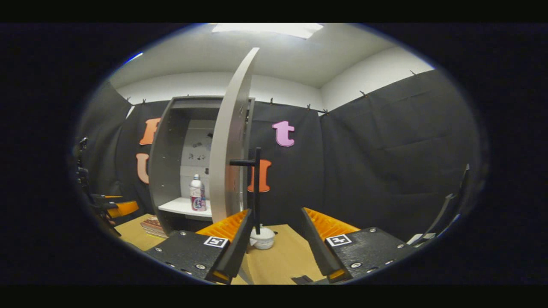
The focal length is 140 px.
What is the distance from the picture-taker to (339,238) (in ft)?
0.188

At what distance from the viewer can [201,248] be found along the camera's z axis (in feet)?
0.160

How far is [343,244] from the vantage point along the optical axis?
0.052 metres

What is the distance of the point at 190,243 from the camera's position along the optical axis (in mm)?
50

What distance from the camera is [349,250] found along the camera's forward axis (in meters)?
0.045

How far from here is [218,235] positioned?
75 millimetres

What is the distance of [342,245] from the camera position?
1.99 inches
